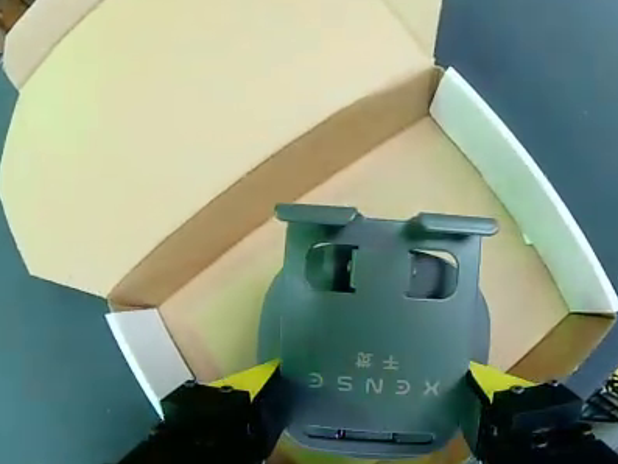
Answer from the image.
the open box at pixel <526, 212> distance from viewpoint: 12.8 cm
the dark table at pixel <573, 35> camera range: 15.3 cm
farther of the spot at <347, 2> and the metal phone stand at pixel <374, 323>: the spot at <347, 2>
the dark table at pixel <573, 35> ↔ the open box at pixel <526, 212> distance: 17.2 cm
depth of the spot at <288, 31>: 11.9 cm
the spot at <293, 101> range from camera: 12.3 cm
